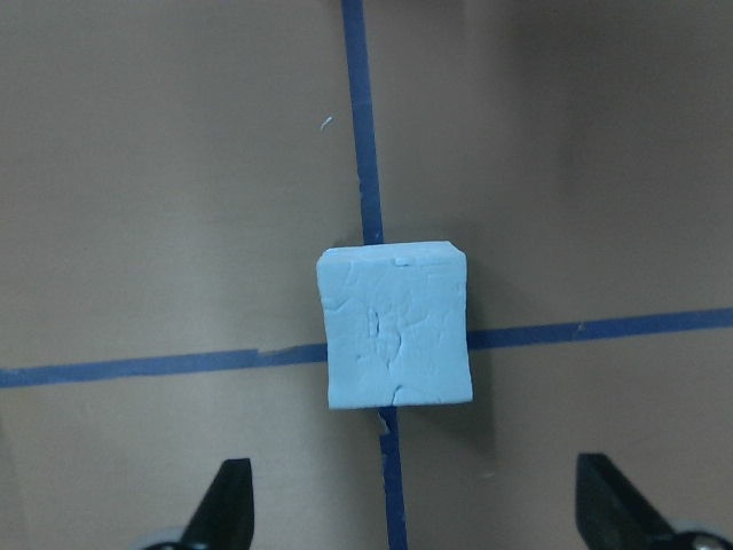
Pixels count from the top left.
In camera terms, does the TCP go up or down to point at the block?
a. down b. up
b.
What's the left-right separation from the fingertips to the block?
left by 0.4 centimeters
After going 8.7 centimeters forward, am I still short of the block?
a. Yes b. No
b.
